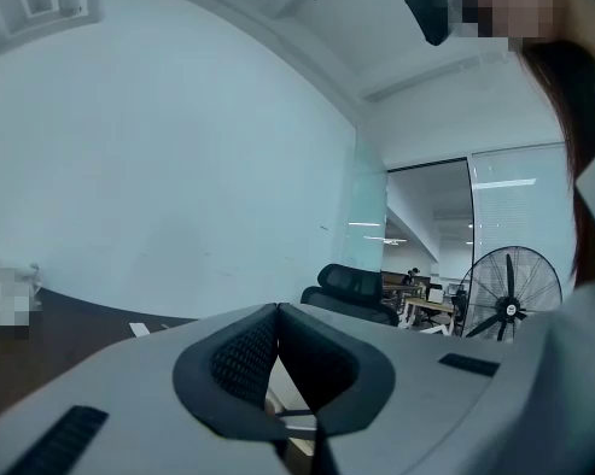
How far off is the spot at pixel [132, 141] from whoever took this picture (m)?
Answer:
approx. 0.563m
camera distance: the spot at pixel [206, 204] less than the spot at pixel [369, 291]? Return a boolean.
Answer:
true
Kindly provide the distance between the spot at pixel [132, 141] and the spot at pixel [408, 129]. I need it in m.
Answer:
approx. 3.063m
Give an estimate of the distance between the spot at pixel [344, 152] and the spot at pixel [363, 233]. I need it in m.
Answer:
approx. 0.855m
The spot at pixel [408, 129] is how far from the camera (m)?
Answer:
approx. 2.166m
